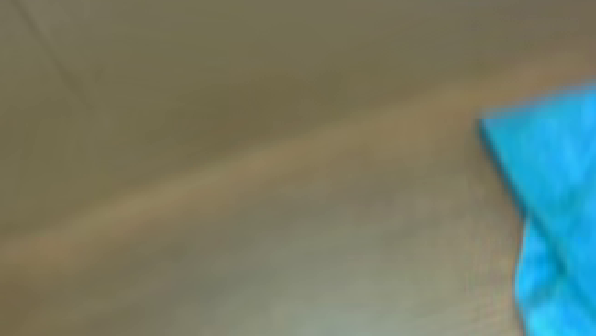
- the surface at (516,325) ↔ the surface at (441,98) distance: 29.0 cm
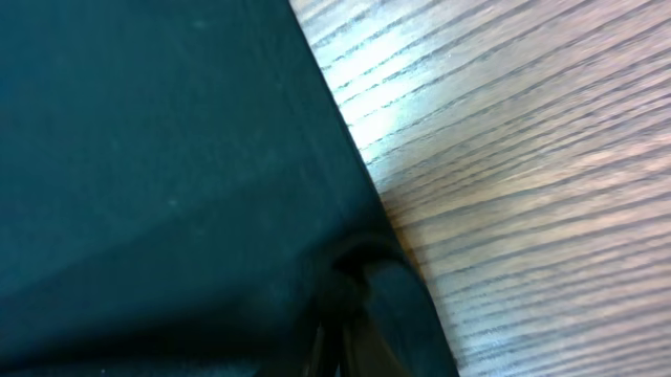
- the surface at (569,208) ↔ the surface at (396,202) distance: 7.4 cm
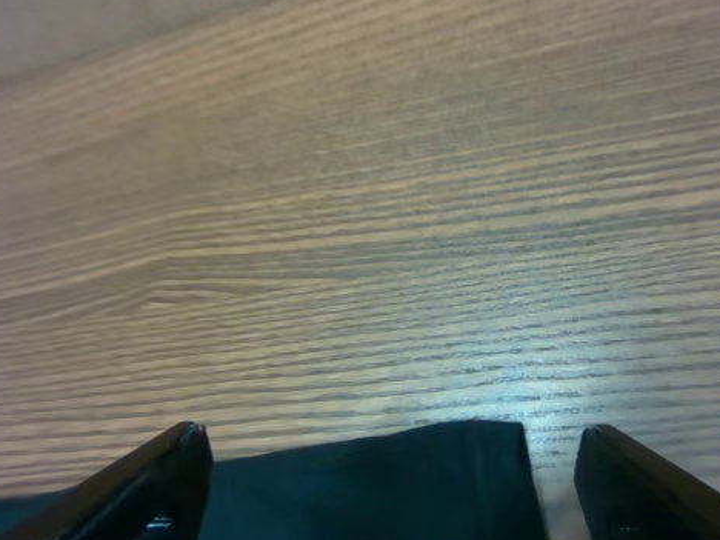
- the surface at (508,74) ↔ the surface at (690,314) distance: 12.0 cm
